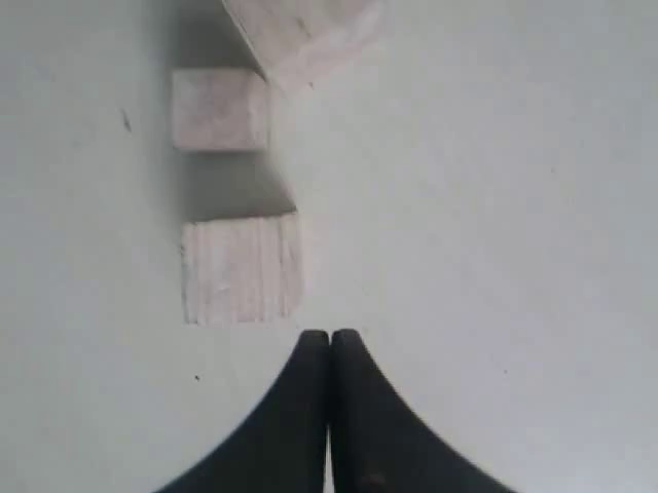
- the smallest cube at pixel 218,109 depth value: 24.1cm
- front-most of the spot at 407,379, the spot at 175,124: the spot at 175,124
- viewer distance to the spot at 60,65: 29.0cm
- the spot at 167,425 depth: 30.1cm
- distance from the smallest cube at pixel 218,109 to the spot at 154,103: 6.6cm
